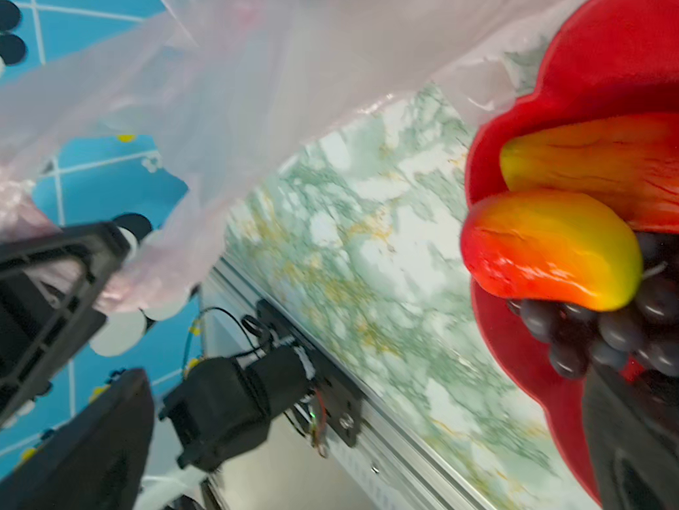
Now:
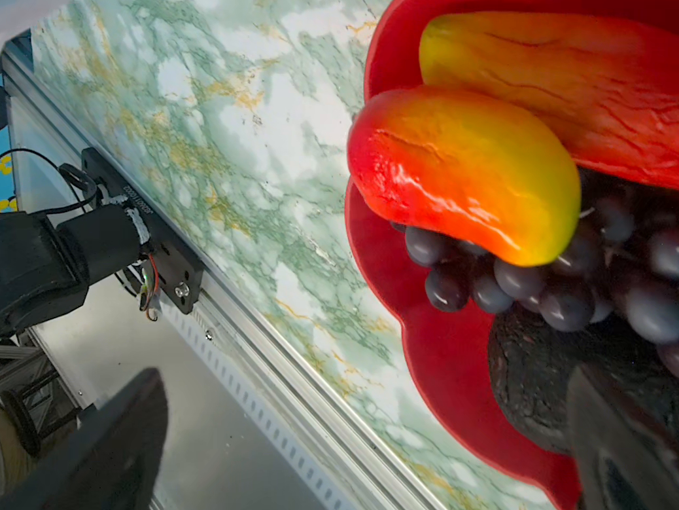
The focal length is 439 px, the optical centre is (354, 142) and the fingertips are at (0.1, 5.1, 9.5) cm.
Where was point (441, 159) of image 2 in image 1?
[523, 239]
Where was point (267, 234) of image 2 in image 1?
[414, 352]
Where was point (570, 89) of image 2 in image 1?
[617, 172]
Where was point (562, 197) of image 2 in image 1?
[620, 251]
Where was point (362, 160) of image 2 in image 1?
[470, 252]
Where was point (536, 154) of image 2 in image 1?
[591, 223]
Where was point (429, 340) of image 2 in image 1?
[574, 422]
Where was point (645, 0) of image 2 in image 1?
[668, 94]
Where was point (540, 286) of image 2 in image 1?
[641, 337]
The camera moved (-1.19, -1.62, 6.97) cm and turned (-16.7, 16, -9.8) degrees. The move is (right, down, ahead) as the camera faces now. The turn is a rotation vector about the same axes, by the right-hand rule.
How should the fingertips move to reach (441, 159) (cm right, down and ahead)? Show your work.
Same point in image 1: (523, 239)
Lens distortion: small
Without the rotation = (523, 239) rotated by (16.7, -16, 9.8) degrees = (384, 122)
Parallax in x = 384 - 441 = -57 px
Pixels from centre = 384 - 354 = 30 px
Depth = (focal length · move right - pixels from centre · move ahead) / parallax = (439 · (-1.19) - 30 · 6.97) / (-57) = (-522.41 - 209.1) / (-57) = -731.51 / (-57) = 12.8 cm
Right of the camera = (x - centre x) · depth / focal length = (441 - 354) · 12.8 / 439 = 2.5 cm
Down from the camera = (y - centre y) · depth / focal length = (159 - 142) · 12.8 / 439 = 0.5 cm
From the fingertips = (right, down, depth) - fingertips = (2.5, 0.5, 12.8) - (0.1, 5.1, 9.5) = (2.4, -4.6, 3.3) cm
Between the fingers? no
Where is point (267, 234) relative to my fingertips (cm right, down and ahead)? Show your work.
Same point in image 1: (414, 352)
Lens distortion: small, but non-square pixels can throw off triangulation
Estimated depth ≈ 33.8 cm
Right of the camera ≈ -6.7 cm
Down from the camera ≈ 6.6 cm
From the fingertips = (right, down, depth) - fingertips = (-6.7, 6.6, 33.8) - (0.1, 5.1, 9.5) = (-6.8, 1.5, 24.3) cm
Between the fingers? no
